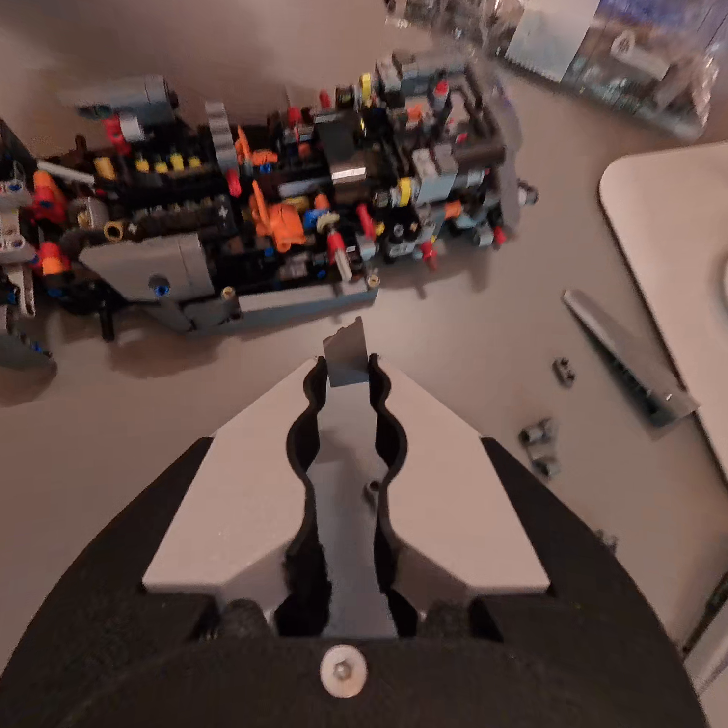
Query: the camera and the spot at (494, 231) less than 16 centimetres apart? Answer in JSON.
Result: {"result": false}
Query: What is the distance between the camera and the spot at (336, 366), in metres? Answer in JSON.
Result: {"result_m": 0.150}
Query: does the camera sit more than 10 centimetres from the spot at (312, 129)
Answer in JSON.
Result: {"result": true}
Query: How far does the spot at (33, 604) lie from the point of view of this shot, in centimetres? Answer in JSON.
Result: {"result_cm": 15.2}
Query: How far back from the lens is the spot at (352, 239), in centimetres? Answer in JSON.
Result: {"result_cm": 20.9}
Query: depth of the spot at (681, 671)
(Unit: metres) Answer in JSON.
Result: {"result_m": 0.052}
